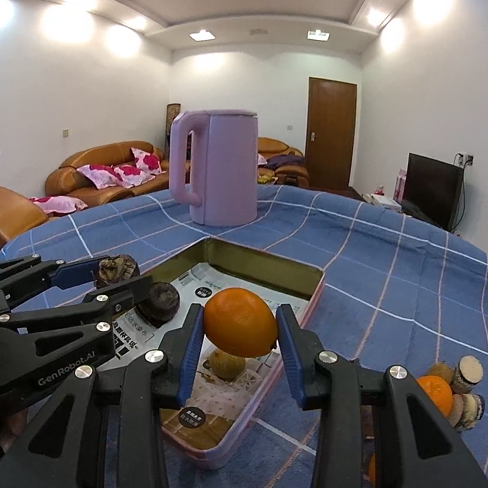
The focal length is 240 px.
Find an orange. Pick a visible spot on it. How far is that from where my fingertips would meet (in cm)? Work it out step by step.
Where the fingertips would meet: pixel (240, 314), depth ≈ 12.9 cm
Orange: pixel (241, 323), depth ≈ 10.6 cm
Ahead = object depth − fingertip depth = 10.6 − 12.9 = -2.3 cm
Right of the fingertips ≈ 0.0 cm
Down from the fingertips ≈ -0.2 cm
Straight-line distance = √(ahead² + right² + down²) = √((-2.3)² + 0.0² + (-0.2)²) = 2.3 cm
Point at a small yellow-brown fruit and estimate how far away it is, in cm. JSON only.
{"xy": [224, 364], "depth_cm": 16.2}
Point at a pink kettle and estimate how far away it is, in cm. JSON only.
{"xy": [224, 170], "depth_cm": 40.9}
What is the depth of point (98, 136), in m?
2.516
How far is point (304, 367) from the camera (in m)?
0.072
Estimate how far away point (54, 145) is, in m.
1.897
